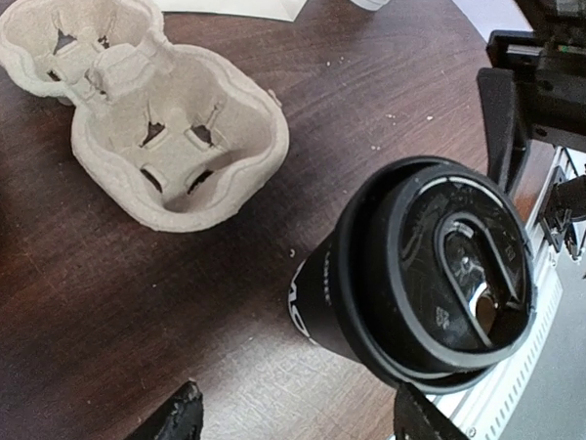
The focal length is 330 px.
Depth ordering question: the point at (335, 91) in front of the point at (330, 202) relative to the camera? nope
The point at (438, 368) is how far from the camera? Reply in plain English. 8.6 centimeters, roughly.
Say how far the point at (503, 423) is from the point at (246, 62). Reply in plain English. It's about 42.4 centimeters.
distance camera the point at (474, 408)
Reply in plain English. I'd say 23.7 centimeters.
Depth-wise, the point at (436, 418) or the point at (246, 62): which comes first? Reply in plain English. The point at (436, 418), it seems.
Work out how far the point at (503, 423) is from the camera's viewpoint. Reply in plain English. Its depth is about 24.8 centimeters.
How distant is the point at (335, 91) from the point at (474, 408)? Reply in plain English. Close to 31.5 centimeters.
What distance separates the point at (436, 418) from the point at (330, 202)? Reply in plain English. I'd say 18.1 centimeters.
